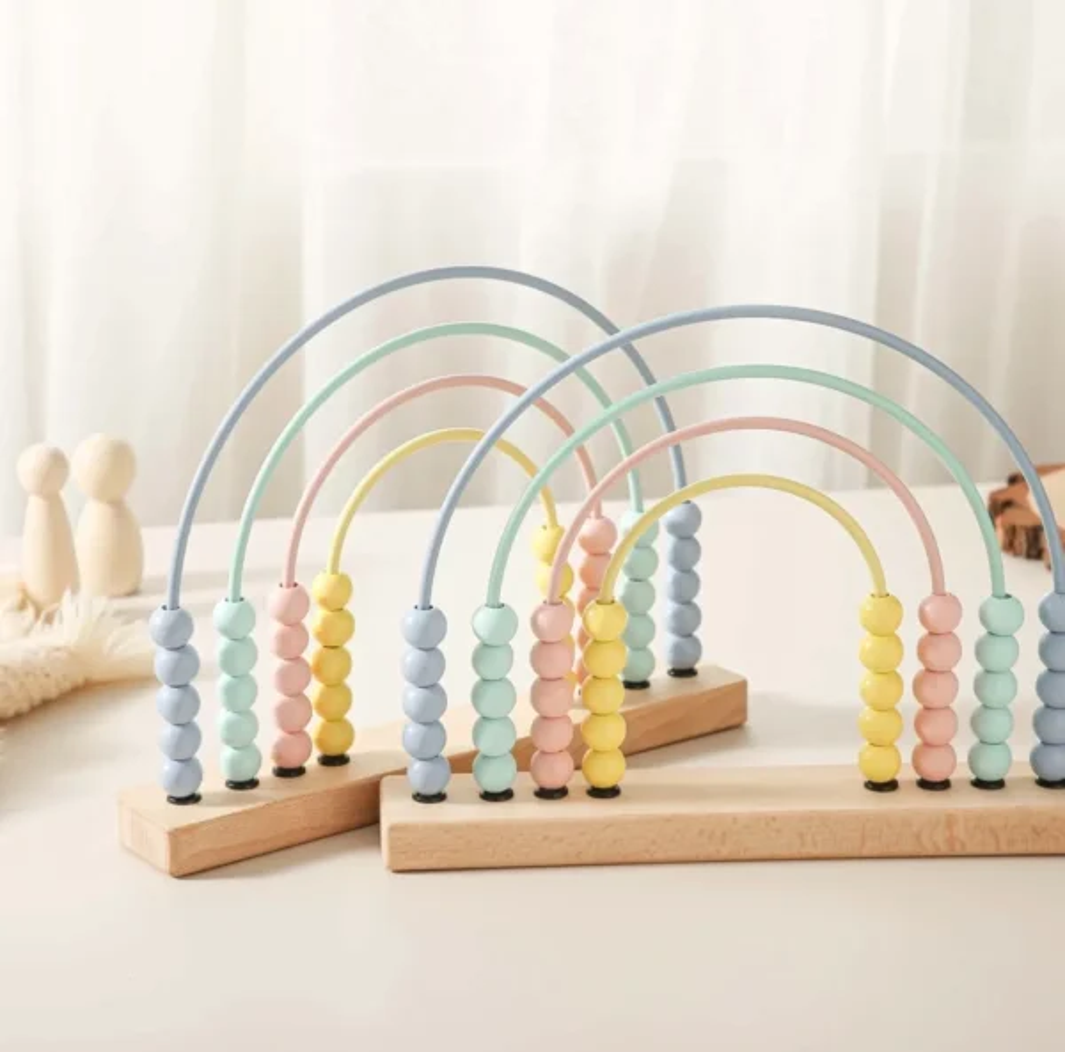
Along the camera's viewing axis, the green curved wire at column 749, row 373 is 99.5 centimetres out.
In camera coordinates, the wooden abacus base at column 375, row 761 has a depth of 105.5 centimetres.
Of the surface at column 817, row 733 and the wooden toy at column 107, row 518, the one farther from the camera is the wooden toy at column 107, row 518.
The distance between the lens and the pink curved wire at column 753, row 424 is 100.5 centimetres.
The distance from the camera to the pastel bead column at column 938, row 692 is 103.3 centimetres.
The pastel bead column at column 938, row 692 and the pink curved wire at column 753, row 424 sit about 12.2 centimetres from each other.
